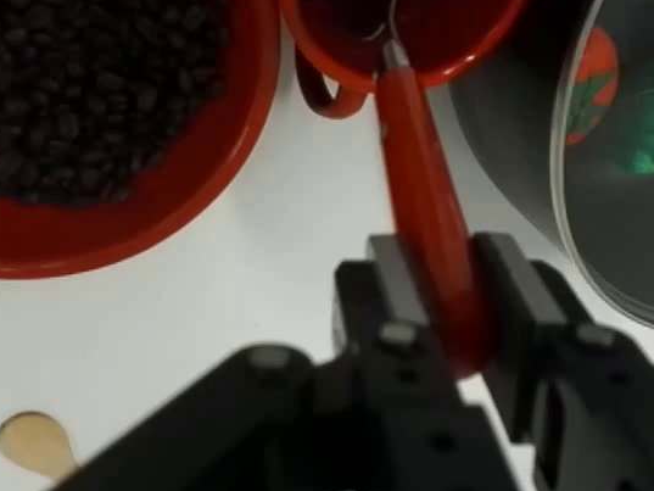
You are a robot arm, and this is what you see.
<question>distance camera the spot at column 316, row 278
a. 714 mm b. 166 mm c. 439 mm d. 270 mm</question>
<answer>c</answer>
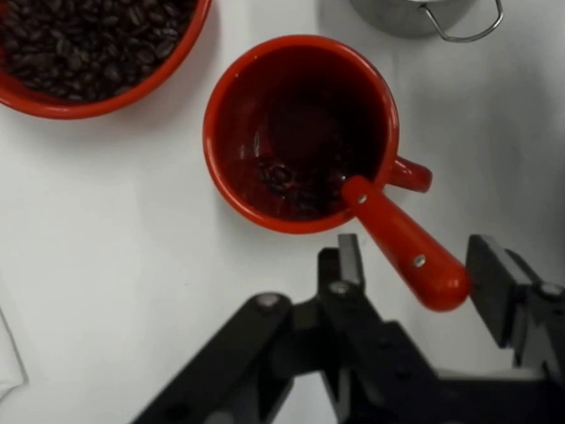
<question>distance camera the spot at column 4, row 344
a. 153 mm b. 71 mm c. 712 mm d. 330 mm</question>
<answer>d</answer>
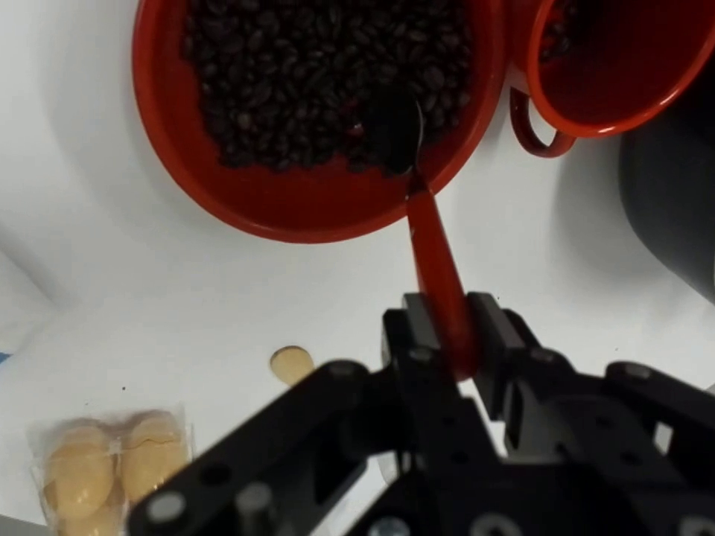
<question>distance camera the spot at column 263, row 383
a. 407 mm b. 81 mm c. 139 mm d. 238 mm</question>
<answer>a</answer>
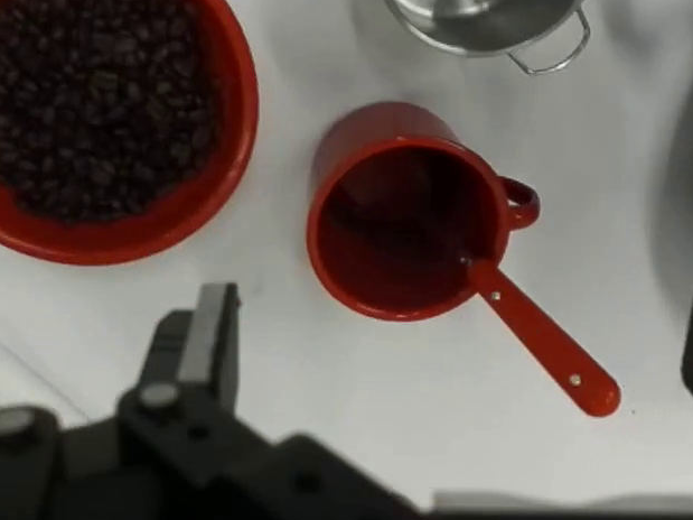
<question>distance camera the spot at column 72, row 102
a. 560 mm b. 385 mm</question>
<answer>b</answer>
